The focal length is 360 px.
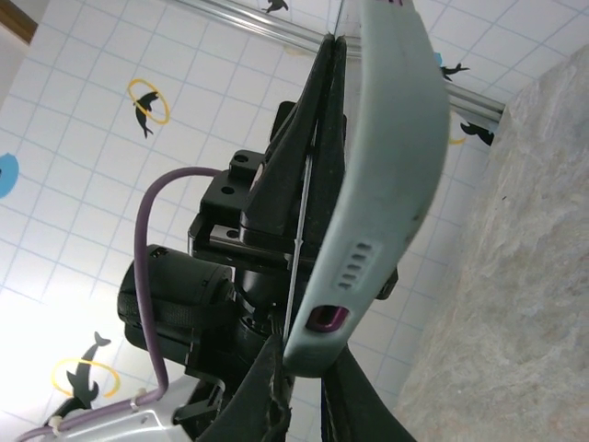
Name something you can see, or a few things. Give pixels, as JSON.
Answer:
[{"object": "cable", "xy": [144, 267]}]

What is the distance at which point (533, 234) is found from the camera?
1.440ft

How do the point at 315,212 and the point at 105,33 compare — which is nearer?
the point at 315,212

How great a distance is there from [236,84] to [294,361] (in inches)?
29.33

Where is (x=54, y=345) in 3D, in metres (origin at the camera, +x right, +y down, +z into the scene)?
(-0.482, 0.246, 0.706)

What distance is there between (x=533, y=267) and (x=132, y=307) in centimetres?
42.3

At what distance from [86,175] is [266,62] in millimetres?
436

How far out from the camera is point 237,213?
177 mm

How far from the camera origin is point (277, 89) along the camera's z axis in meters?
0.741

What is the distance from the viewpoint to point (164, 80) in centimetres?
74.0

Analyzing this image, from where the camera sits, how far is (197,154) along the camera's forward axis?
2.402 ft

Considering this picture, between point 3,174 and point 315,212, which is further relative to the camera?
point 3,174

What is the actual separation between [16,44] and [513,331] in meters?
2.449

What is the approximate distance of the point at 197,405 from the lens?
0.252 m

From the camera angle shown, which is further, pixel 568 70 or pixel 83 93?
pixel 83 93

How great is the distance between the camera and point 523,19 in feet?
1.660

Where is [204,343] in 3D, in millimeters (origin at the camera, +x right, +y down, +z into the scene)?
(-62, 81, 240)

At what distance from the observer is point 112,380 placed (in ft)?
2.302
